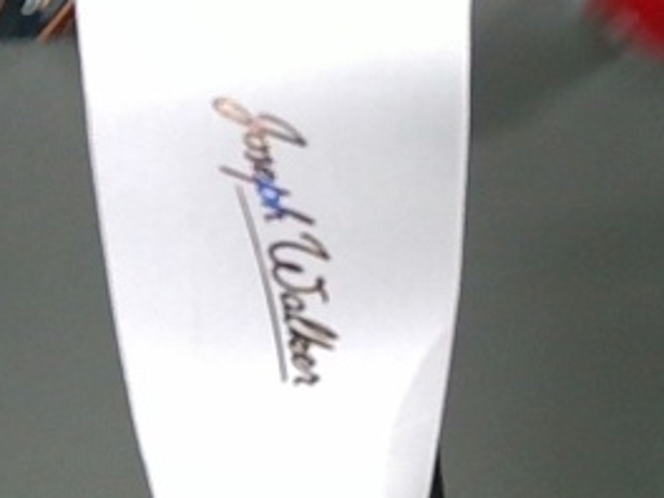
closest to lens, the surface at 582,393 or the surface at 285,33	the surface at 285,33
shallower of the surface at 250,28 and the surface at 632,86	the surface at 250,28
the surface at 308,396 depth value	112mm
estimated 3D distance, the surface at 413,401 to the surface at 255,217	28mm
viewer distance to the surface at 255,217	104mm
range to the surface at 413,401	112mm
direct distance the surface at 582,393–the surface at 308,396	407mm
